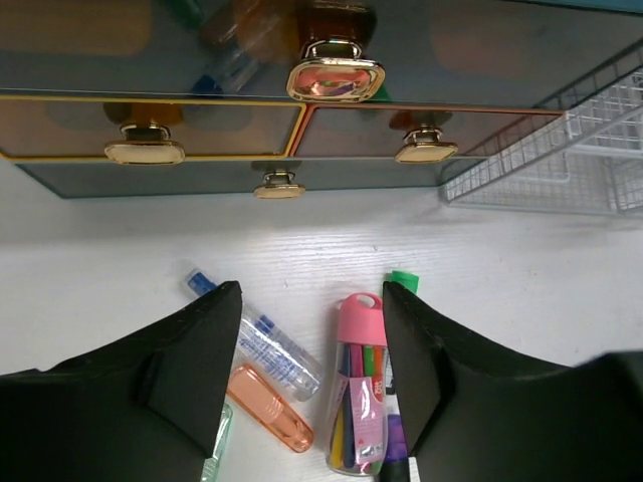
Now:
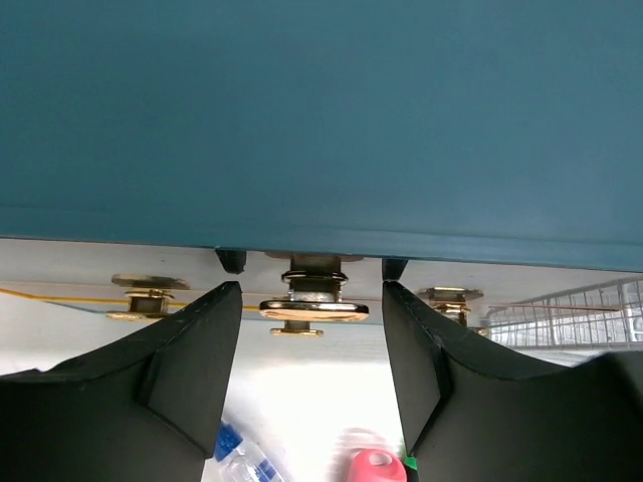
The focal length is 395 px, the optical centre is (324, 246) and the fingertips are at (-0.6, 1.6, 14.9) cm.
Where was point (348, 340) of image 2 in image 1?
[323, 206]
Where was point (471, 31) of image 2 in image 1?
out of view
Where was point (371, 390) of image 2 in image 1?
[349, 248]
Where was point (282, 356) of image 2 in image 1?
[264, 226]
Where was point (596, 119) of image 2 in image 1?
out of view
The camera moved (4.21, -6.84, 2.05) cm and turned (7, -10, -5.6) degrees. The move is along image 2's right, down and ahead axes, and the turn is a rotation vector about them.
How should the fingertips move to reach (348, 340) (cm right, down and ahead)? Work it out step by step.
In image 1: (323, 206)
Lens distortion: small
Corrected for the turn = (323, 206) rotated by (-7, 10, 5.6) degrees = (394, 258)
Parallax in y = 258 - 340 = -82 px
Pixels from centre = 258 - 246 = 12 px
Depth = (focal length * move down - pixels from centre * move ahead) / parallax = (395 * (-6.84) - 12 * 2.05) / (-82) = (-2701.8 - 24.6) / (-82) = -2726.4 / (-82) = 33.2 cm
Right of the camera = (x - centre x) * depth / focal length = (348 - 324) * 33.2 / 395 = 2.0 cm
Down from the camera = (y - centre y) * depth / focal length = (340 - 246) * 33.2 / 395 = 7.9 cm
Offset = (right, down, depth) - fingertips = (2.0, 7.9, 33.2) - (-0.6, 1.6, 14.9) = (2.6, 6.3, 18.3) cm
Would the fingertips close on that exact spot? no
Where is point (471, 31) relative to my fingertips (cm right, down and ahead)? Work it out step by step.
In image 1: out of view, so can't triangulate
Depth by eye ≈ 13.9 cm
Right of the camera ≈ 5.3 cm
Down from the camera ≈ -7.7 cm
Offset = (right, down, depth) - fingertips = (5.3, -7.7, 13.9) - (-0.6, 1.6, 14.9) = (5.9, -9.3, -1.0) cm
Would the fingertips close on that exact spot? no
